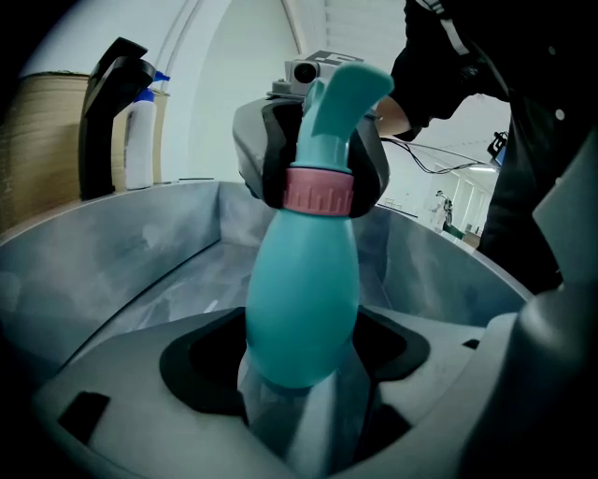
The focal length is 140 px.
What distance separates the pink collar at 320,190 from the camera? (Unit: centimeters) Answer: About 5.2 centimeters from the camera.
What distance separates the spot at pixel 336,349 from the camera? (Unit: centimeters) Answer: About 6.4 centimeters from the camera.
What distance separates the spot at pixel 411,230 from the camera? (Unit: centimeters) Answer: About 16.8 centimeters from the camera.
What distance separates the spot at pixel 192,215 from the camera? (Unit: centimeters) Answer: About 20.6 centimeters from the camera.
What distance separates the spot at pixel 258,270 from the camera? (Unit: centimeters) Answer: About 6.6 centimeters from the camera.
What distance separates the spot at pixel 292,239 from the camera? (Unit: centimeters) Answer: About 5.7 centimeters from the camera.
